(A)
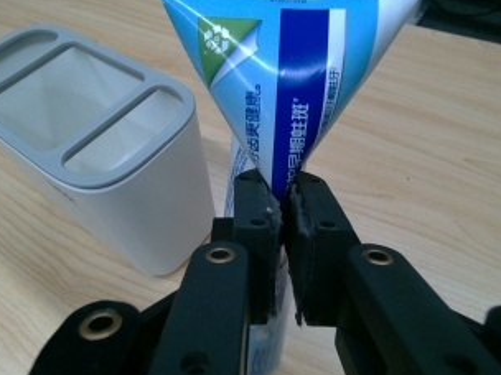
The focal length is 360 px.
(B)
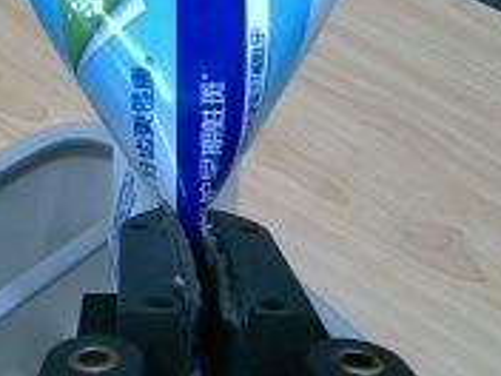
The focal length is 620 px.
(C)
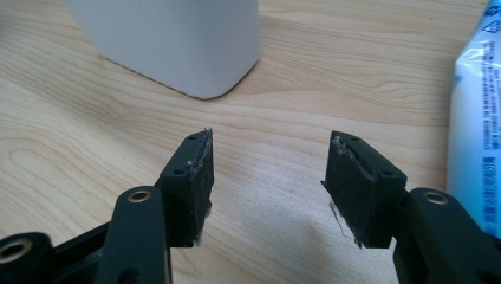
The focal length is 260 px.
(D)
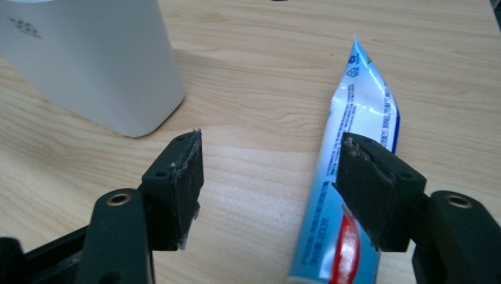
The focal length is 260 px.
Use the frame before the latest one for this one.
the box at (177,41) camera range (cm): 14
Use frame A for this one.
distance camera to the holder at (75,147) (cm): 16
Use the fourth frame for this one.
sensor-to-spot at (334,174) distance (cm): 14
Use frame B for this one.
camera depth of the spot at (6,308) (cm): 13
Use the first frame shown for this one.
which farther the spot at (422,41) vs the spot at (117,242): spot at (422,41)
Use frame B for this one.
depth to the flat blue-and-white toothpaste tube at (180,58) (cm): 8
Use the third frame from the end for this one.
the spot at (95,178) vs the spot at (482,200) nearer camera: spot at (95,178)
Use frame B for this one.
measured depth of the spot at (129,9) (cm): 8
